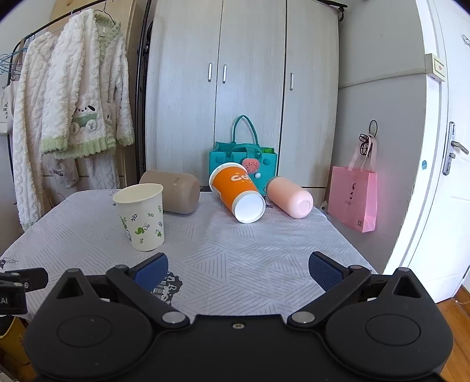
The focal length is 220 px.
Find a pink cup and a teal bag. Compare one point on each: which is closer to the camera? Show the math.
Pink cup: at (288, 195), depth ≈ 41.3 cm
Teal bag: at (232, 151), depth ≈ 89.4 cm
Comparison: 41.3 < 89.4
Answer: pink cup
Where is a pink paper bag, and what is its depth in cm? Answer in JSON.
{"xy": [353, 187], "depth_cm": 90.9}
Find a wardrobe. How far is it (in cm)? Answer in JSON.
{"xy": [222, 60], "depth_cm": 90.3}
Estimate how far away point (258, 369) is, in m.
0.037
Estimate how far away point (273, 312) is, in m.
0.201
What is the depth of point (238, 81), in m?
0.960
